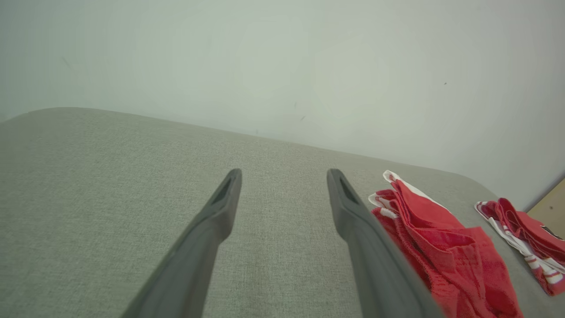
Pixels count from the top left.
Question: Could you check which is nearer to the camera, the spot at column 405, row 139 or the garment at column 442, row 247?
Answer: garment at column 442, row 247

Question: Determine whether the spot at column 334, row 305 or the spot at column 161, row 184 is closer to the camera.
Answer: spot at column 334, row 305

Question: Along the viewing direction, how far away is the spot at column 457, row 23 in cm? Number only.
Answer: 50.5

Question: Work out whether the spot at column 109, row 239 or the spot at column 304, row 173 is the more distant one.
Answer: spot at column 304, row 173

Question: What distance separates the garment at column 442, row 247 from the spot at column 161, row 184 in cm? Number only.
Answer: 29.7

